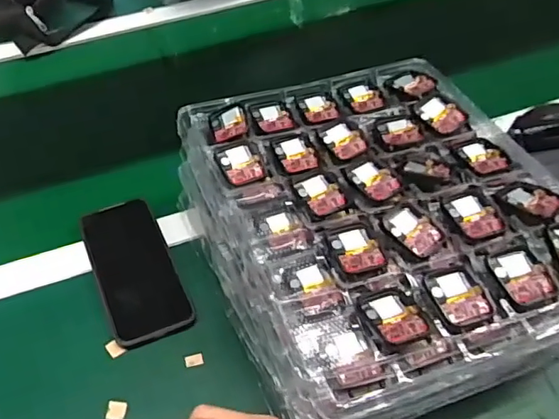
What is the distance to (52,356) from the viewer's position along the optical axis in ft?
1.528

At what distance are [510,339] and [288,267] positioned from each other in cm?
15.7

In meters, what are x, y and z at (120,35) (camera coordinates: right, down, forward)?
(-0.264, -0.290, 0.862)

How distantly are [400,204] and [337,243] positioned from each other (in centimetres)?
6.5

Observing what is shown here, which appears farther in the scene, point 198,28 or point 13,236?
point 198,28

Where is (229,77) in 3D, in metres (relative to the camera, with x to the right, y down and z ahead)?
(-0.123, -0.313, 1.274)

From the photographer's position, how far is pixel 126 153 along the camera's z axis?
876 millimetres

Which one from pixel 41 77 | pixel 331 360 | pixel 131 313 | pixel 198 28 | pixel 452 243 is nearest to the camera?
pixel 331 360

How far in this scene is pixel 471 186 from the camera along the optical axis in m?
0.475

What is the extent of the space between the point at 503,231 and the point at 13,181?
2.396 ft

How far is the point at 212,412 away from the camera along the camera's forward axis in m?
0.390

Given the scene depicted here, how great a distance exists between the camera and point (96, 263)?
1.676 ft

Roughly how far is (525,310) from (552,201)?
10.0 centimetres

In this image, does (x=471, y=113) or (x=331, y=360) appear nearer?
(x=331, y=360)

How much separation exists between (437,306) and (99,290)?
0.297m

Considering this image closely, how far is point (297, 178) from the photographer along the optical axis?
45.9 centimetres

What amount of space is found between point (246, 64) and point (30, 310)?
92.0 cm

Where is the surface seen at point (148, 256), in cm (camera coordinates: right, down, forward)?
(-12.4, 4.5, 49.8)

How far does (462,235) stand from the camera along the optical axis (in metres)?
0.438

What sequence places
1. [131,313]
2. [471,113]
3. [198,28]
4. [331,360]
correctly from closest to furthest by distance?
[331,360] < [131,313] < [471,113] < [198,28]

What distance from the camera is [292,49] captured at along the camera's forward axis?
48.16 inches

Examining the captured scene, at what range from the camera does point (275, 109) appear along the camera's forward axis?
0.525 meters

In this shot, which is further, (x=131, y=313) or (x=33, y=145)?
(x=33, y=145)
